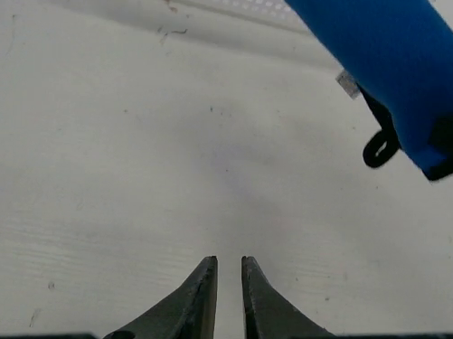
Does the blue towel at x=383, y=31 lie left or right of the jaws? Right
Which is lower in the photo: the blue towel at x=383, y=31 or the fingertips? The fingertips
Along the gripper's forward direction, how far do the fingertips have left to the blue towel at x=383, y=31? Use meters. 0.098 meters
